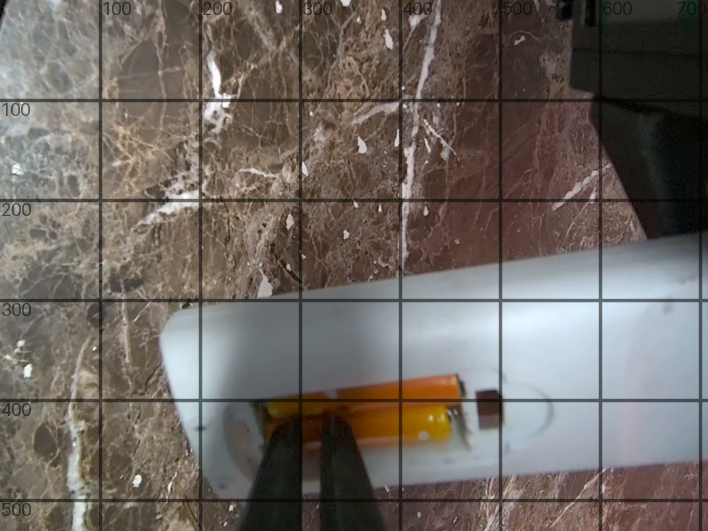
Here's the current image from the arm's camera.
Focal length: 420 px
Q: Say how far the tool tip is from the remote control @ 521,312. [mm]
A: 55 mm
